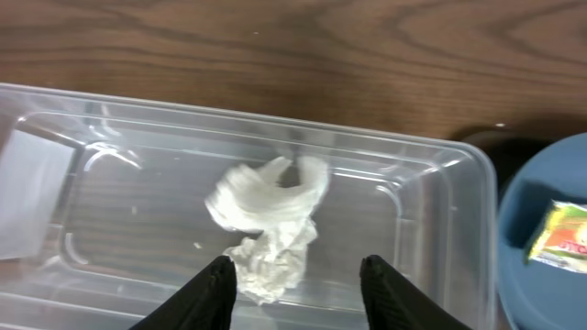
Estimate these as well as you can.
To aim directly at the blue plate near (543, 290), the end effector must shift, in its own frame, down.
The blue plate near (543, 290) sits 27.1 centimeters from the gripper's fingertips.
